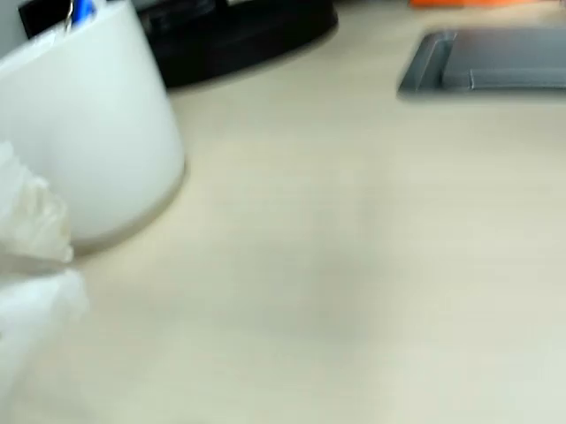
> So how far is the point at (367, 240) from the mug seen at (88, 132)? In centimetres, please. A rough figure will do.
Close to 10 cm.
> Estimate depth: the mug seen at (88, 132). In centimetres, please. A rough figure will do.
About 16 cm from the camera.
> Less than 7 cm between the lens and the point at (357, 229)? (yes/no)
no
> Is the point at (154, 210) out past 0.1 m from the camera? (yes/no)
yes
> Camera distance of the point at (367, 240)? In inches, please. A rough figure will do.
It's 6 in away.
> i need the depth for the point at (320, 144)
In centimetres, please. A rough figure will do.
19 cm from the camera.
